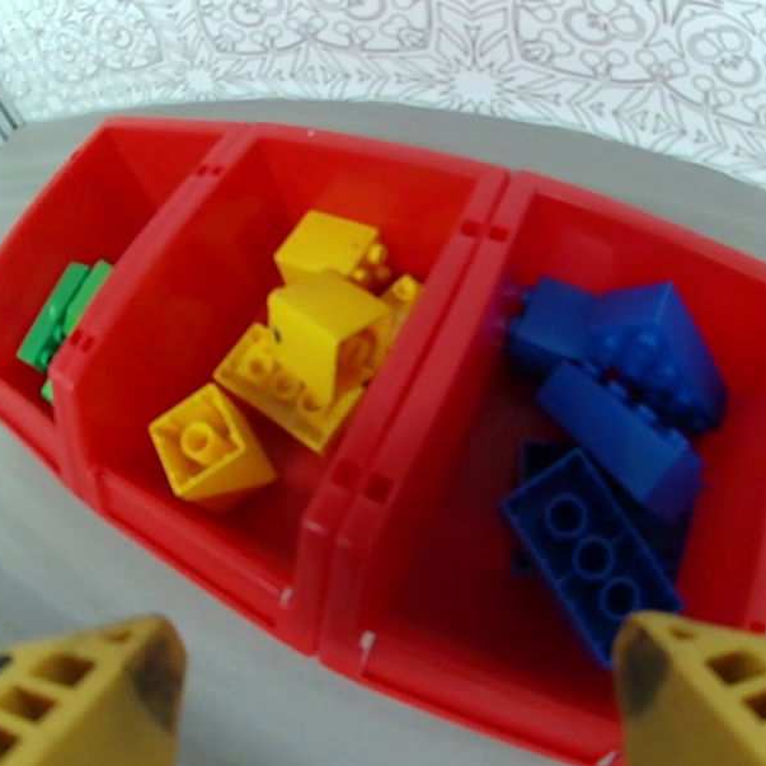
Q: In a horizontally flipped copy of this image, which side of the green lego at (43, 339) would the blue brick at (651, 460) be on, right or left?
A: left
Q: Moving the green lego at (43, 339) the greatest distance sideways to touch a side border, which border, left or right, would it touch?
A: right
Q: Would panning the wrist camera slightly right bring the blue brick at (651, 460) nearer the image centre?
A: yes
